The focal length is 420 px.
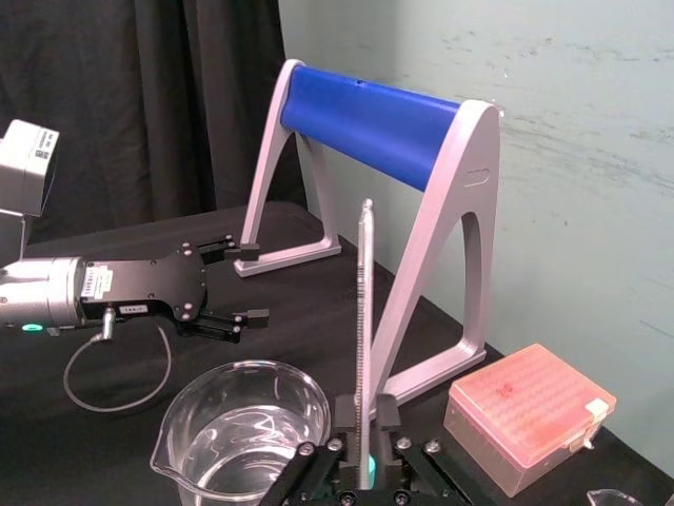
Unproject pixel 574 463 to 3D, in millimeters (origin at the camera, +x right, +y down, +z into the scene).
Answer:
(200, 175, 352)

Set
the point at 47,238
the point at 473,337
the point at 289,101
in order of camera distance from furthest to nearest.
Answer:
1. the point at 47,238
2. the point at 289,101
3. the point at 473,337

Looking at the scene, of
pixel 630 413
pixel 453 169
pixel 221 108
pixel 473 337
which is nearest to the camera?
pixel 453 169

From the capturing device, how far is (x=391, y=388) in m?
0.396

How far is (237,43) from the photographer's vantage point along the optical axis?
829 millimetres

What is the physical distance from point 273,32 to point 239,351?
78.0cm

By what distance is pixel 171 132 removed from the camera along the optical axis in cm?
94.9

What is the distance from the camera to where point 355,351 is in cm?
46.0

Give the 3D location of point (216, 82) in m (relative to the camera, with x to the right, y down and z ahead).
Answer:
(-0.253, -0.358, 0.835)

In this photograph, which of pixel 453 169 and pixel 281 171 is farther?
pixel 281 171

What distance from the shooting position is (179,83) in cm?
92.2

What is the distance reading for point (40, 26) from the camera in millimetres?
928

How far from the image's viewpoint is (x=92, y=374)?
1.337 ft

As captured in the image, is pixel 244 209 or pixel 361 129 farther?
pixel 244 209

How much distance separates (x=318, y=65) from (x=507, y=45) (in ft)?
1.925

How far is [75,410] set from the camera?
37.1 centimetres

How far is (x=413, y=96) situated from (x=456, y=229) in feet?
1.767

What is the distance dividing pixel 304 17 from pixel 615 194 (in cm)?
90.4

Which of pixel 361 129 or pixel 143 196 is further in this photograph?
pixel 143 196

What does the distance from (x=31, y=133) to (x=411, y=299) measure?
27.5 cm

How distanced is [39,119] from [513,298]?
1171 millimetres

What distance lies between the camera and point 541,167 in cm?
64.7

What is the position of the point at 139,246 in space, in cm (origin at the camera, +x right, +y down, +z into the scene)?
(-31.2, -2.1, 63.9)
